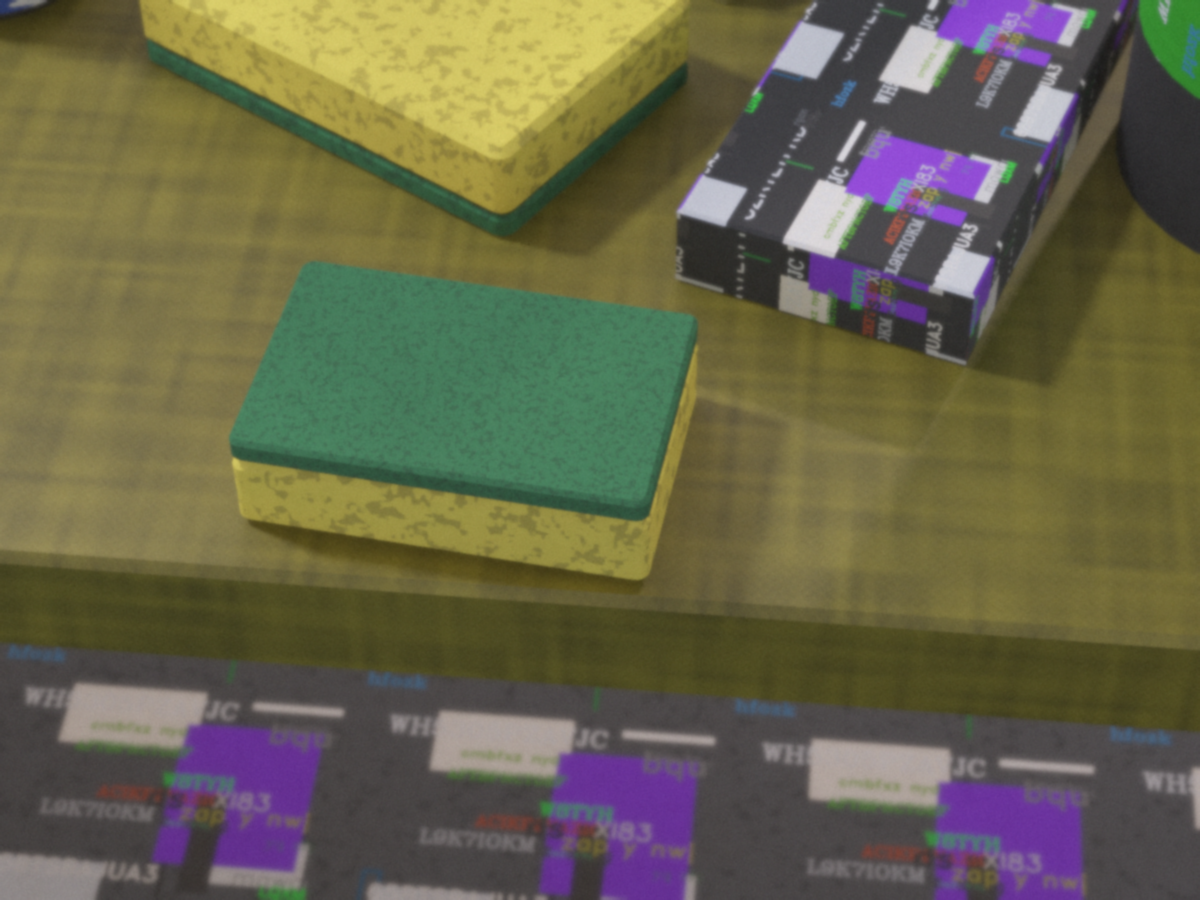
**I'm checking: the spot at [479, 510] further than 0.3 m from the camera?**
Yep

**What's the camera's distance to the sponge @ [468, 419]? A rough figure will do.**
0.52 m

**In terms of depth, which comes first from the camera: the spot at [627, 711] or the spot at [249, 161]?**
The spot at [249, 161]

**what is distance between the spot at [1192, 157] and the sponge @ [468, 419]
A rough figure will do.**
0.18 m

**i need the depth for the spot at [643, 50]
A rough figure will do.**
0.61 m

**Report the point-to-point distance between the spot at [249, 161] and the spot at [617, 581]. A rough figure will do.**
0.16 m

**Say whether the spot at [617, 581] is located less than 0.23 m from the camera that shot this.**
Nope

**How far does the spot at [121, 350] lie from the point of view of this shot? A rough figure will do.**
0.57 m

